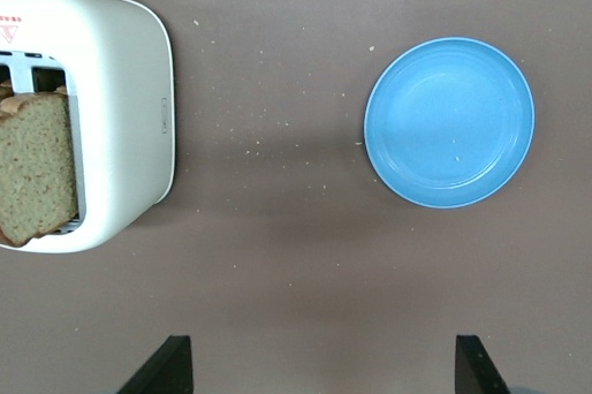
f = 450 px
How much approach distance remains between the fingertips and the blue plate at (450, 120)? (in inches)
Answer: 14.8in
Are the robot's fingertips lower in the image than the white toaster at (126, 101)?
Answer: yes
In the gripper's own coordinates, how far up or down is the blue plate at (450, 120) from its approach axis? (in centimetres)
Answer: 9.5cm up
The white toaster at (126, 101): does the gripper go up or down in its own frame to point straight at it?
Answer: up
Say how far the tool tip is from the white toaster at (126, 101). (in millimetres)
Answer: 316mm
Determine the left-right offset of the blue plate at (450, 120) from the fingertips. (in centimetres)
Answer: 12.4cm right
